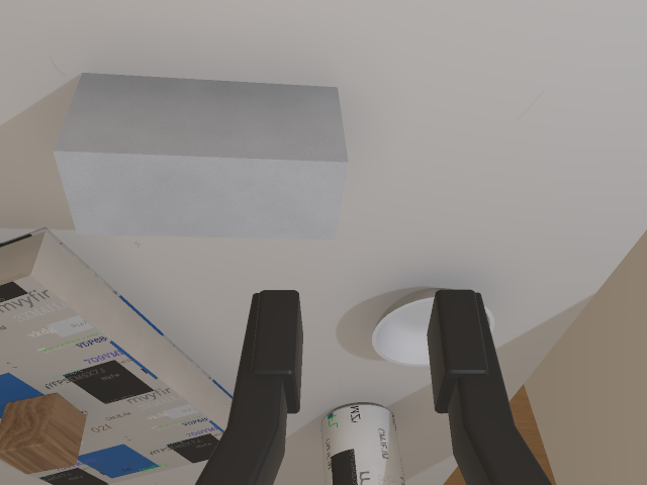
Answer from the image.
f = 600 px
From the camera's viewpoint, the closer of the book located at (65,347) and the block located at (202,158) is the block.
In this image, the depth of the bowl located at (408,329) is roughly 16.9 in.
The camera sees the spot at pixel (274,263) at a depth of 14.7 in.
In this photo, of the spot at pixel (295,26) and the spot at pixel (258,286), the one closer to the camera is the spot at pixel (295,26).
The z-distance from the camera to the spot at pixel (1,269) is 13.1 in.
